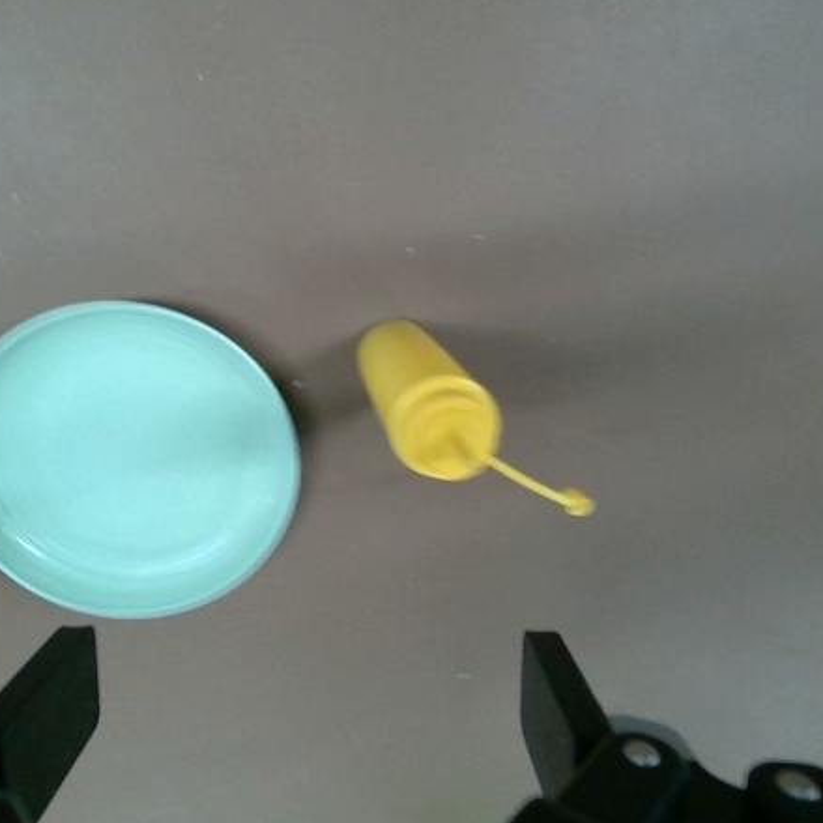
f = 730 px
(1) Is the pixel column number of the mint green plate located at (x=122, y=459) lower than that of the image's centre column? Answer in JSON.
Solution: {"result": "yes"}
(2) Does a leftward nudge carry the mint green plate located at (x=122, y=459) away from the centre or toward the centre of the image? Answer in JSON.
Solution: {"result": "away from the centre"}
